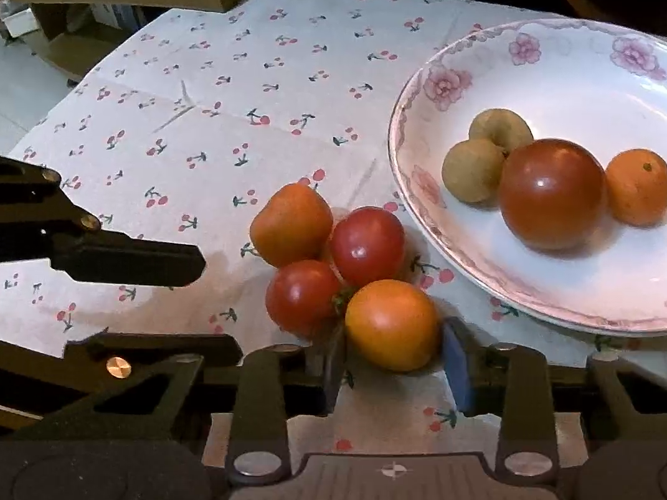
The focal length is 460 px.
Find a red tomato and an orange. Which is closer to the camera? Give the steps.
Red tomato: at (367, 240), depth ≈ 17.1 cm
Orange: at (391, 321), depth ≈ 14.0 cm
Depths: 14.0 < 17.1
Answer: orange
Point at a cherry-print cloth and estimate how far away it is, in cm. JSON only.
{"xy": [176, 139], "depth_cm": 25.8}
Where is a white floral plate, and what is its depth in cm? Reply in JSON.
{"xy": [605, 88], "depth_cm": 22.9}
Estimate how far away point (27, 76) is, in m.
0.91
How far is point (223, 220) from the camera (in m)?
0.22
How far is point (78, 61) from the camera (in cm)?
63.7
